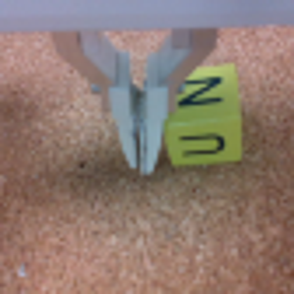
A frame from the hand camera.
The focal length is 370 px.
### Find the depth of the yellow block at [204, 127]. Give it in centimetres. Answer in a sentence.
The estimated depth of the yellow block at [204, 127] from the camera is 16.3 centimetres.

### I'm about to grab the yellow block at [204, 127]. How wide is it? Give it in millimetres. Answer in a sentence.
For the yellow block at [204, 127], the width is 29 millimetres.

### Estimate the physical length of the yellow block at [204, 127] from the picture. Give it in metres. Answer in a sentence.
The real-world length of the yellow block at [204, 127] comes to approximately 0.045 metres.

